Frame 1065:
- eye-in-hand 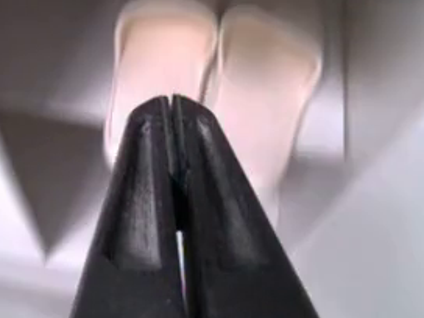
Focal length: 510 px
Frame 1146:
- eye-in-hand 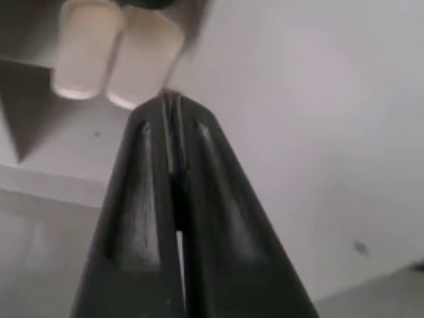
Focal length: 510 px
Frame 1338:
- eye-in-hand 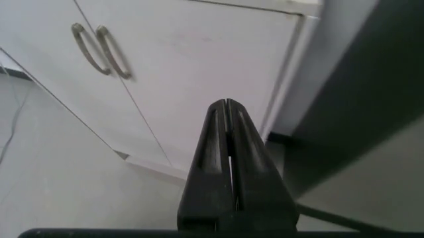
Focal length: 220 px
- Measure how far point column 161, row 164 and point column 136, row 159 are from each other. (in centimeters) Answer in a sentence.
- Taking depth into account, point column 161, row 164 and point column 136, row 159 are 13cm apart.
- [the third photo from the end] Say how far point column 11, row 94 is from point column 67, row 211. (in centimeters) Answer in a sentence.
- A straight line from point column 11, row 94 to point column 67, row 211 would be 22cm long.
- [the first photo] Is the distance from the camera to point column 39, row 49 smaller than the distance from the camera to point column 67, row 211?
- Yes.
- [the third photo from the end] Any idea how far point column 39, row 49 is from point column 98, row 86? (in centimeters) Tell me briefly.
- Straight-line distance, point column 39, row 49 to point column 98, row 86: 8cm.
